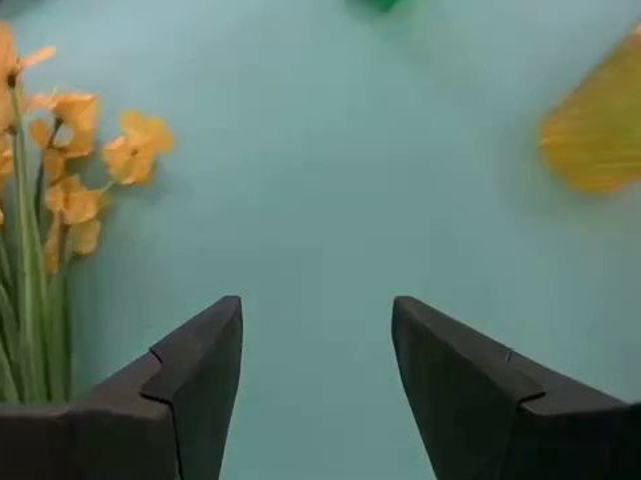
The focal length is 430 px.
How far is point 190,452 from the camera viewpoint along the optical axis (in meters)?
0.06

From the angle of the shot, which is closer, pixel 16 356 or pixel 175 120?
pixel 16 356

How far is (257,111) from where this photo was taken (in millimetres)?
240

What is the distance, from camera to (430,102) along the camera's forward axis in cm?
26.7

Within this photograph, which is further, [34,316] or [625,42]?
[625,42]

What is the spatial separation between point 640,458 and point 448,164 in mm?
224

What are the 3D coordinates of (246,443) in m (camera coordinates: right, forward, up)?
(-0.032, 0.185, -0.089)

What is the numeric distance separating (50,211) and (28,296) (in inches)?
1.61

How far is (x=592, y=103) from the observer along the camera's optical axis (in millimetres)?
228

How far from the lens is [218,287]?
0.669 ft

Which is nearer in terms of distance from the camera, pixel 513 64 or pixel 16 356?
pixel 16 356

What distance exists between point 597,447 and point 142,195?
0.674ft

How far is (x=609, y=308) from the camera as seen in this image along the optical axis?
0.25 meters

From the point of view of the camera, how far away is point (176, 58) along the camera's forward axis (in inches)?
9.43

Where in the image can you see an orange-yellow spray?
(0, 200)

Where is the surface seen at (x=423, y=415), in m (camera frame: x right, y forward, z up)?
(0.021, 0.090, -0.036)

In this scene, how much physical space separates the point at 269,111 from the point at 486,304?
15.6 centimetres

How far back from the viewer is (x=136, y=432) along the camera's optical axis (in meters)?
0.04
